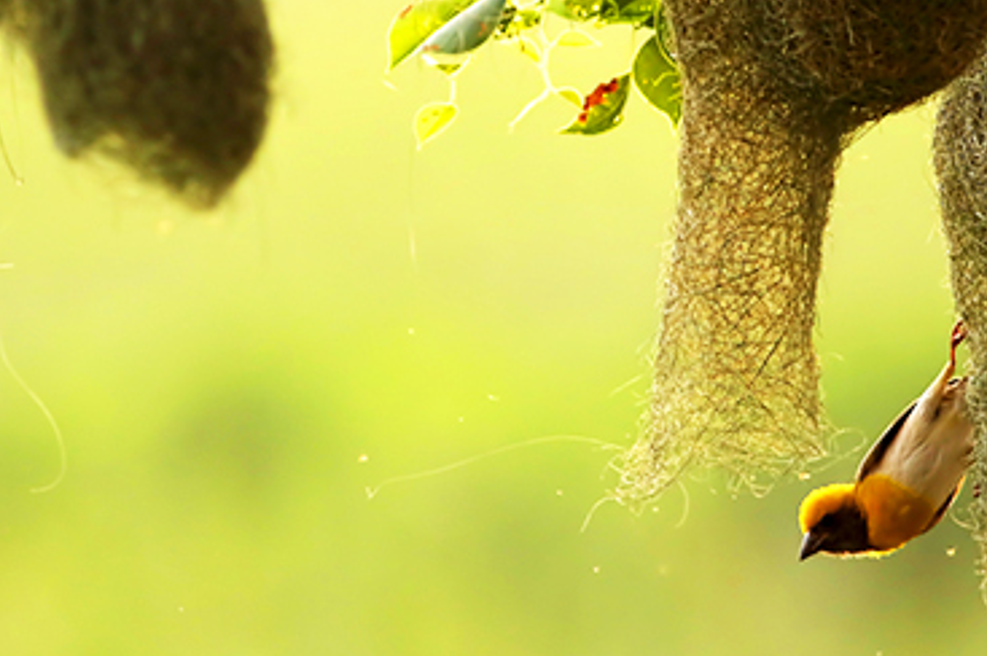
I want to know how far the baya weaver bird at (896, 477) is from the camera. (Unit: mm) 1561 mm
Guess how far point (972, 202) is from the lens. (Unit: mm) 1402 mm
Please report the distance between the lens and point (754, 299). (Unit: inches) 54.6 in
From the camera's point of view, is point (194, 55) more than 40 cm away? yes
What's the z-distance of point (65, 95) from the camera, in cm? 94.0 cm
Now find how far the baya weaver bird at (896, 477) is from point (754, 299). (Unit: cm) 22.4 cm
